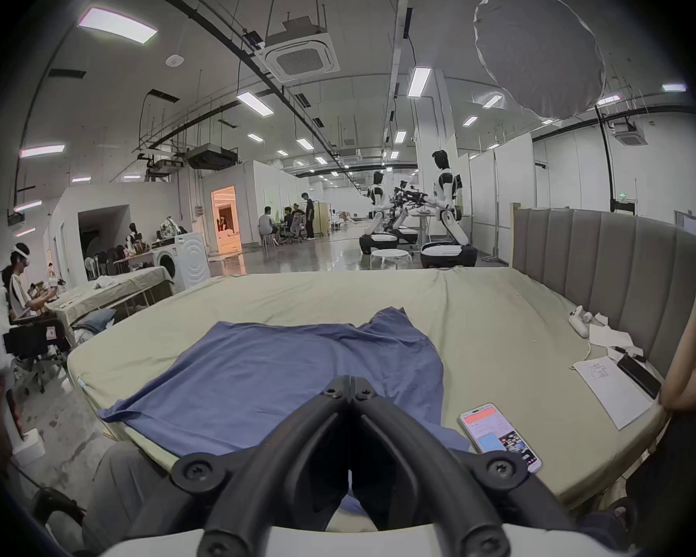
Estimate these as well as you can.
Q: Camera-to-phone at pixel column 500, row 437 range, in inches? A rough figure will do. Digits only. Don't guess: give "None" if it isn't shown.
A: 8
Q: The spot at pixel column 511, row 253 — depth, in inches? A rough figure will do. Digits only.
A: 42
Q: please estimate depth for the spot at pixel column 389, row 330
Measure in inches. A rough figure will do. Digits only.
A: 21
